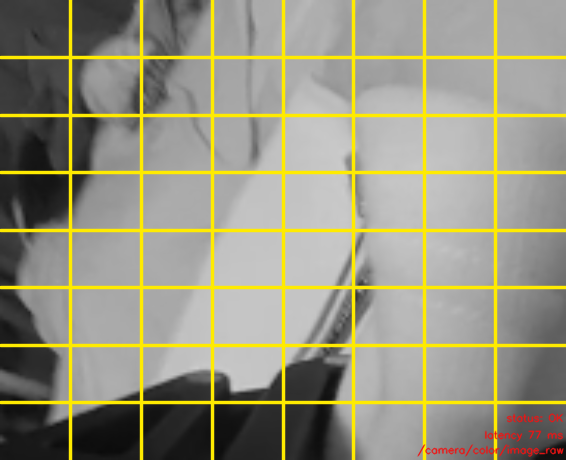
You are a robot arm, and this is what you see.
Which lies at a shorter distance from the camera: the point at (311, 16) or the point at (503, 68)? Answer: the point at (503, 68)
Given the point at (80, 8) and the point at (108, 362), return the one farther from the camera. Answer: the point at (80, 8)
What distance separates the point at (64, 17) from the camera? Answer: 143.0 centimetres
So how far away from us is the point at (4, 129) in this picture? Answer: 145.9 centimetres
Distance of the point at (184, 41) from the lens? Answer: 98.0 centimetres
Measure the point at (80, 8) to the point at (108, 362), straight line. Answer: 125.5 centimetres
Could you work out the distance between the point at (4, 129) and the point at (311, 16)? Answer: 133.2 centimetres
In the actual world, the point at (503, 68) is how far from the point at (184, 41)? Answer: 84.4 centimetres
